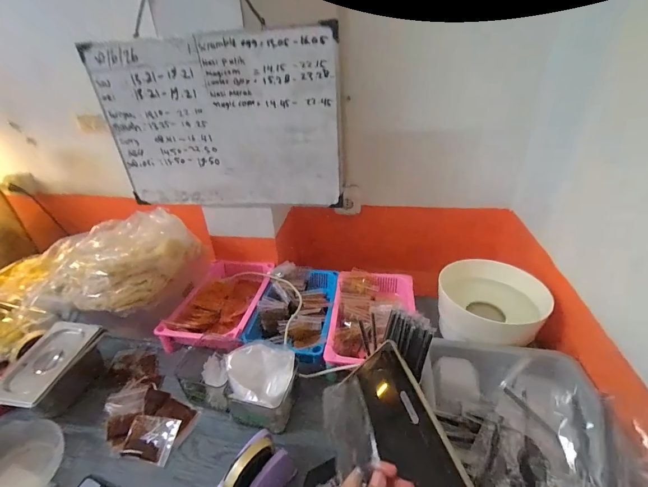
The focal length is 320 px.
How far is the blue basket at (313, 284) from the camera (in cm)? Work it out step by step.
Opposite edges: (308, 269), (308, 372)
Physical span ~ 25.9 cm
Span in the image = 372 - 269 = 103 px
Distance from the camera = focal length * physical span / span in the image = 320 * 25.9 / 103 = 80.5 cm
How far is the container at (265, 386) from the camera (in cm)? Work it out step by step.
Opposite edges: (262, 340), (262, 428)
Physical span ~ 16.8 cm
Span in the image = 428 - 340 = 88 px
Distance from the camera = focal length * physical span / span in the image = 320 * 16.8 / 88 = 61.1 cm
